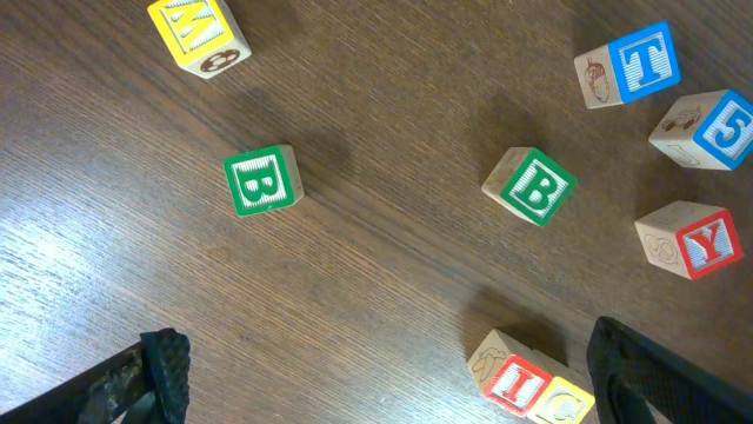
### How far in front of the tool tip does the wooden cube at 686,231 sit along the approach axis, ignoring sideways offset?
4.1 inches.

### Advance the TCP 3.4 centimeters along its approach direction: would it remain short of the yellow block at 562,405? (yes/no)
Yes.

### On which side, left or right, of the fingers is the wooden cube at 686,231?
Right.

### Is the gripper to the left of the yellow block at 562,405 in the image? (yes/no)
Yes.

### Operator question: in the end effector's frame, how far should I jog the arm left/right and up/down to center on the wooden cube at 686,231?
Right by 6.4 inches, down by 1.0 inches.

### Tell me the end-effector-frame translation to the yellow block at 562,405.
Right by 4.2 inches, down by 4.7 inches, forward by 2.9 inches.

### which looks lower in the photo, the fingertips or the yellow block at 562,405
The yellow block at 562,405.

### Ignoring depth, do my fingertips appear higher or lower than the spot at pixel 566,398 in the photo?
Higher.

